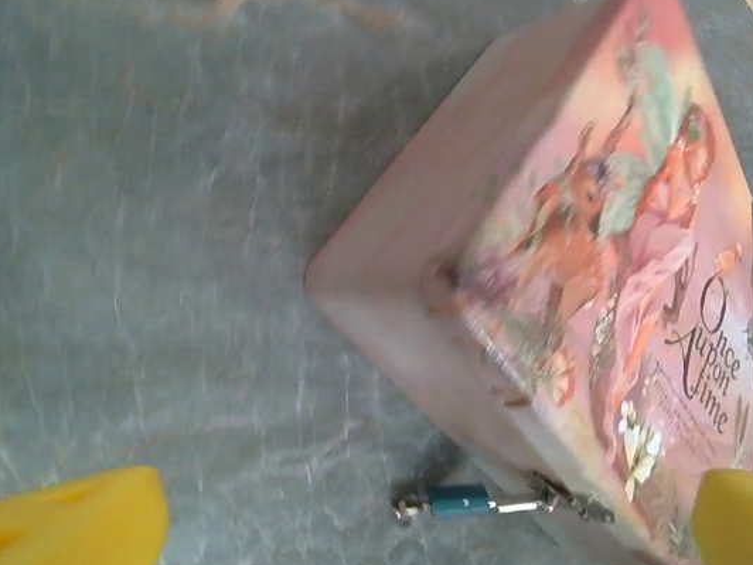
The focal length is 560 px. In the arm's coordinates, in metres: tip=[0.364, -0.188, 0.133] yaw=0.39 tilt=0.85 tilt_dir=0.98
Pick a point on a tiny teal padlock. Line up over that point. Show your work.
Tiny teal padlock: pixel (460, 501)
Going straight down, the gripper lands at: (179, 392)
Offset right in the picture ≈ 0.112 m
Offset up in the picture ≈ -0.062 m
Picture right, in the arm's axes = (cos(yaw), sin(yaw)) = (cos(0.39), sin(0.39)) = (0.925, 0.380)
Picture up, in the arm's axes = (-sin(yaw), cos(yaw)) = (-0.380, 0.925)
Move = offset right × picture right + offset up × picture up = 0.112 × (0.925, 0.380) + (-0.062) × (-0.380, 0.925) = (0.127, -0.015) m
New position = tip + move = (0.364, -0.188) + (0.127, -0.015) = (0.491, -0.203) m
Distance to move = √(0.127² + (-0.015)²) = 0.128 m
Lined up before moving (within 0.02 m)? 0.128 ≥ 0.02, so no
